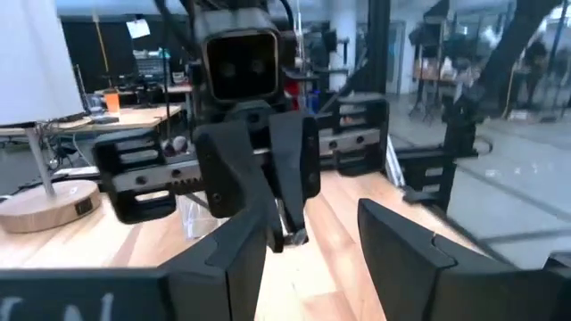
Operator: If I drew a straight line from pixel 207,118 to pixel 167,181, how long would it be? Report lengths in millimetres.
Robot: 48 mm
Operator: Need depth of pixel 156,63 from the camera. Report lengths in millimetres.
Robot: 3709 mm
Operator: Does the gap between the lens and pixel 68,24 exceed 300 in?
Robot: no
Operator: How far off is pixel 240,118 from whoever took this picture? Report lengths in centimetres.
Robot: 17.8 cm
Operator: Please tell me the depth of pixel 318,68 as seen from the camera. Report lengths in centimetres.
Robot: 386.7 cm
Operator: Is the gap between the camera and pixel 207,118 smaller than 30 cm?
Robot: yes
